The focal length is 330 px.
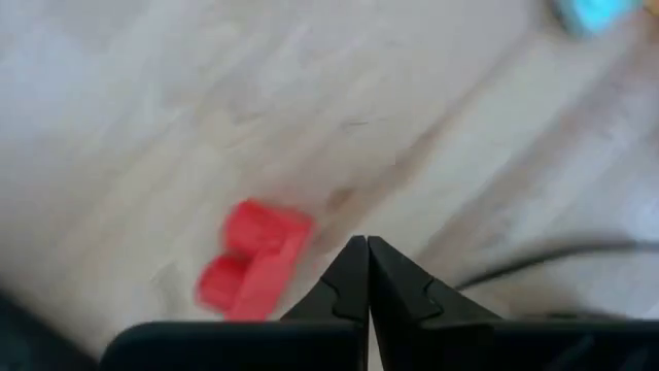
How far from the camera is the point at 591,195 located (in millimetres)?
196

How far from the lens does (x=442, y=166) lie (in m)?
0.186

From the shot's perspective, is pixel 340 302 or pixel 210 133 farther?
pixel 210 133

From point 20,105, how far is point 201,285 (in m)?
0.128

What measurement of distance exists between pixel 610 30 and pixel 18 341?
1.186ft

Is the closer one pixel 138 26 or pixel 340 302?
pixel 340 302

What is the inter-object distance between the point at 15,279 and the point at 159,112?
123 millimetres

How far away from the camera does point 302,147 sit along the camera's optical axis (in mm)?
179

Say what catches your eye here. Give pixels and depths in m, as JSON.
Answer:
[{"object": "stray red brick", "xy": [252, 259], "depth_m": 0.170}]

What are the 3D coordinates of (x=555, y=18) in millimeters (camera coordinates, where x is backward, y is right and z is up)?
(-175, 119, 91)

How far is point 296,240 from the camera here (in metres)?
0.165

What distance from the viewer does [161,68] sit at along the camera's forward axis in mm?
167

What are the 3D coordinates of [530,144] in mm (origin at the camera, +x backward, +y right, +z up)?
(-187, 112, 25)

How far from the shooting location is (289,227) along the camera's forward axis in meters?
0.166

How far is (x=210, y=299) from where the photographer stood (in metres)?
0.177

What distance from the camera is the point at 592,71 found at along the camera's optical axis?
0.597ft

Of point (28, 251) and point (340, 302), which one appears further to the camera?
point (28, 251)

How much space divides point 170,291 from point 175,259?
2.0 cm
